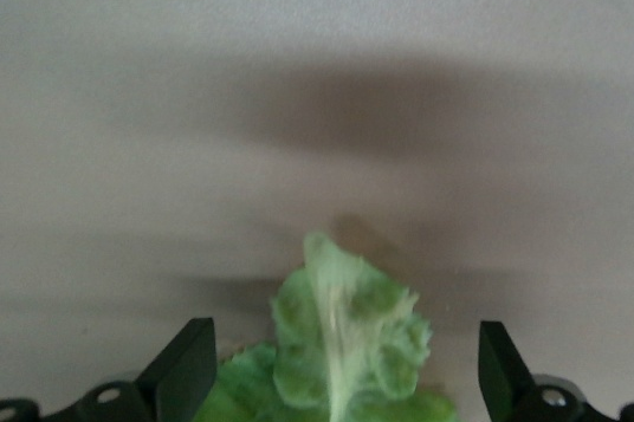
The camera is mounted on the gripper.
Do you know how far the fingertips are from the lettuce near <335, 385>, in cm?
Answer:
2.1 centimeters
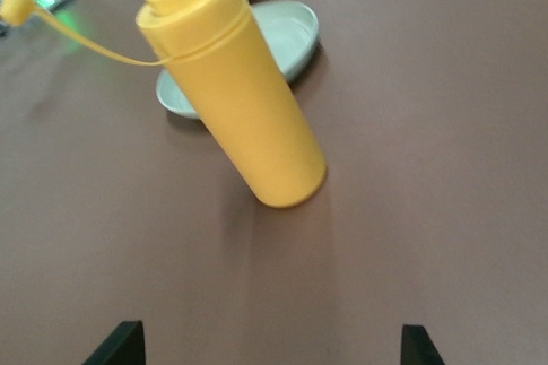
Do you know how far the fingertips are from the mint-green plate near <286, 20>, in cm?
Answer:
43.5 centimeters
